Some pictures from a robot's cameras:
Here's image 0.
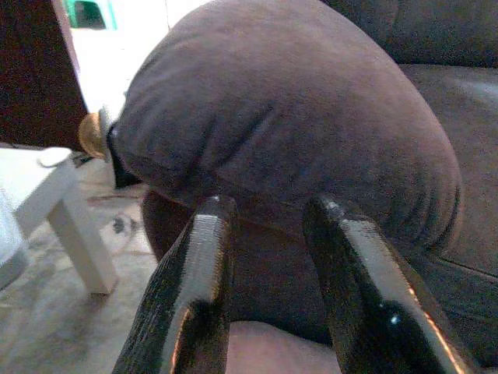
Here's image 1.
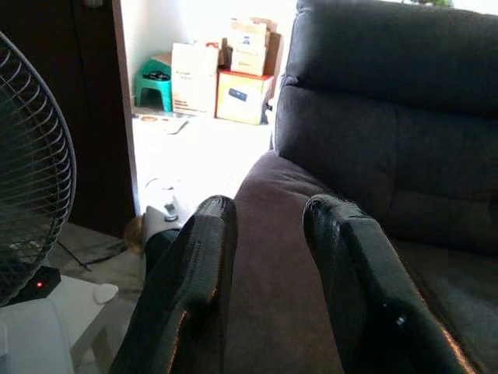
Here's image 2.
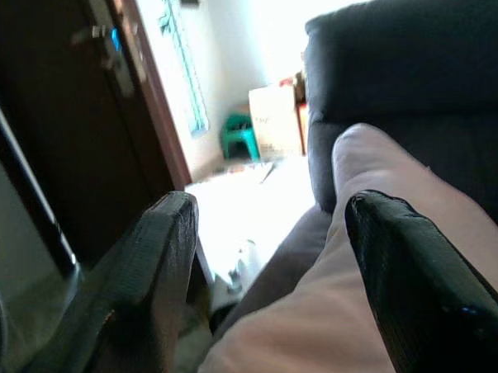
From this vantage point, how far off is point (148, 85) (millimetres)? roughly 970 mm
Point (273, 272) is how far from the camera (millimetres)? roughly 531 mm
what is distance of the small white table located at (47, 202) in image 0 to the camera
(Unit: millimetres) roughly 470 mm
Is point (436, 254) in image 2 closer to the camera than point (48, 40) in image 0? yep
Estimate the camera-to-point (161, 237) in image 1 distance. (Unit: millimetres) roughly 1009 mm
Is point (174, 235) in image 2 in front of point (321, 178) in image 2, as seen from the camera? yep
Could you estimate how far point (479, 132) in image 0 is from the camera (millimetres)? roughly 378 mm
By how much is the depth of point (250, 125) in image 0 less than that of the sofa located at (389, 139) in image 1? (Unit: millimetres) 535 mm
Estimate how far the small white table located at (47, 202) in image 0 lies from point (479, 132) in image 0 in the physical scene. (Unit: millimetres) roughly 597 mm
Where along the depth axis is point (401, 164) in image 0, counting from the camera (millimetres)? roughly 189 mm
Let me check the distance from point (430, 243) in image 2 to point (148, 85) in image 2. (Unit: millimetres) roughly 1009 mm
